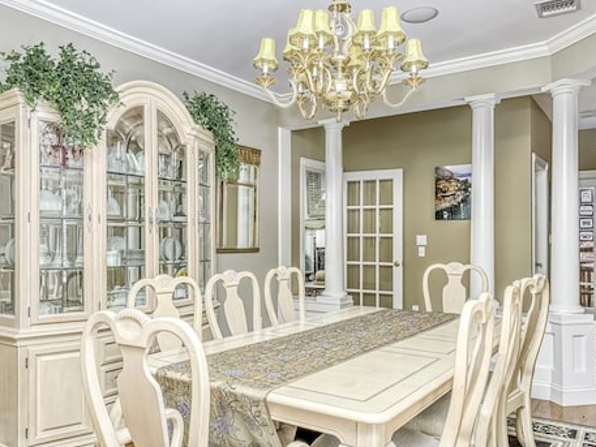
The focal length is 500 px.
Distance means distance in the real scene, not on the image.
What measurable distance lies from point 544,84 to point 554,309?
68.3 inches

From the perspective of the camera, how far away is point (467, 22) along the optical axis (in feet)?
11.3

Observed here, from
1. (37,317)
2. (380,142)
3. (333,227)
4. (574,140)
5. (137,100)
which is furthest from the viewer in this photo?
(380,142)

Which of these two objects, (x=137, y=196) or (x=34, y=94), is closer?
(x=34, y=94)

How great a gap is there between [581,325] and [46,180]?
3793 millimetres

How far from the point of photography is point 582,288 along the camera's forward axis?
7.08 meters

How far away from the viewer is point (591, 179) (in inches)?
273

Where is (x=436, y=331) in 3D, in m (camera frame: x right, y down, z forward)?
(0.73, 0.58, 2.63)

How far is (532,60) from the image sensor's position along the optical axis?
3926 millimetres

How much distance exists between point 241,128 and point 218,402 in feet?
11.5

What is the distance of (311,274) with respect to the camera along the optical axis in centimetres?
606

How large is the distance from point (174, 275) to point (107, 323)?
7.64ft

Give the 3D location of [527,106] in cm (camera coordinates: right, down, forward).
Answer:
(231, -118, 508)

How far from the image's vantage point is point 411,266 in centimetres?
573

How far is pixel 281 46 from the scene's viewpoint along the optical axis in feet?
12.6

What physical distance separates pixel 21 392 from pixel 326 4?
112 inches

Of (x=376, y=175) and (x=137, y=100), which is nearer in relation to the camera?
(x=137, y=100)

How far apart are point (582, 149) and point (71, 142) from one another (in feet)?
22.0

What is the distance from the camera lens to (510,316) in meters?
1.94

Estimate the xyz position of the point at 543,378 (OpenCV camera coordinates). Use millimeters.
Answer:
(1900, 1204, 3829)

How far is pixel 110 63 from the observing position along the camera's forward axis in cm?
364

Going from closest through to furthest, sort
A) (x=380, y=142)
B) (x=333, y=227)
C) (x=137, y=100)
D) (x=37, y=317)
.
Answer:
(x=37, y=317) < (x=137, y=100) < (x=333, y=227) < (x=380, y=142)

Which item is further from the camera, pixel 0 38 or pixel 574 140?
pixel 574 140
